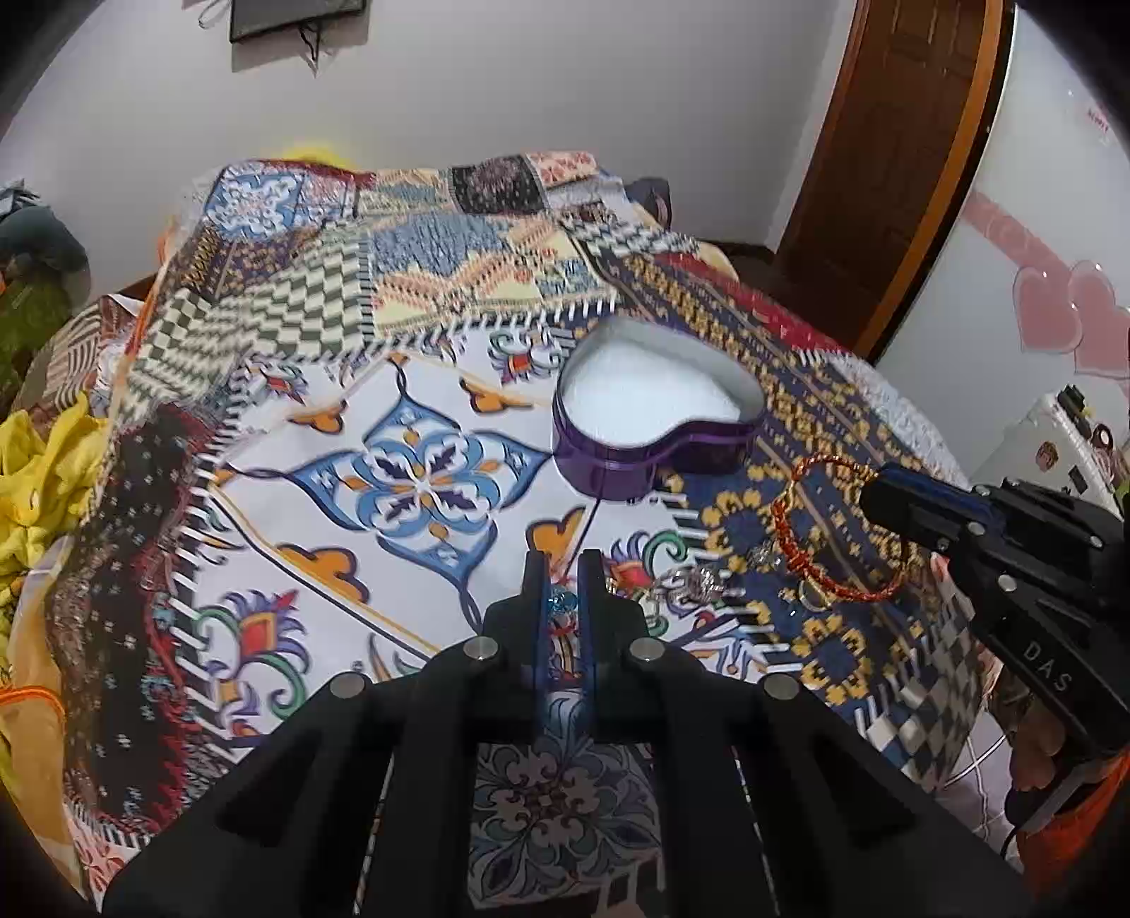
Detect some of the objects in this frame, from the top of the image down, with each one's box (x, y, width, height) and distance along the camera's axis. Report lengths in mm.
- yellow cloth: [278, 143, 79, 29]; 896 mm
- purple heart-shaped box: [552, 316, 213, 185]; 182 mm

